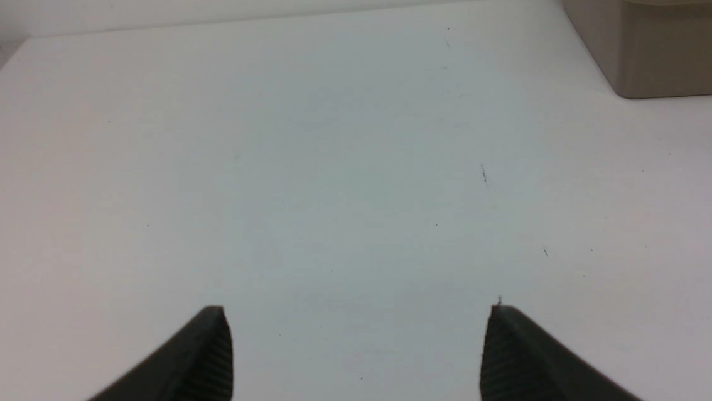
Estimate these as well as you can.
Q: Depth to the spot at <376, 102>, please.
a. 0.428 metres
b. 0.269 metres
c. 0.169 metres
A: a
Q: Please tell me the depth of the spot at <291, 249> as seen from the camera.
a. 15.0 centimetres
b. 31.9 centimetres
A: b
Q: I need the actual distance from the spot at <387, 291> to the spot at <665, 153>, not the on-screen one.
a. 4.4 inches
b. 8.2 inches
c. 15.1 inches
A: b
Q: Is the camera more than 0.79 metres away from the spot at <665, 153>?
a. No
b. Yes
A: a
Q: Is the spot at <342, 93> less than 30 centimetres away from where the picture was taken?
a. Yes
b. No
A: b
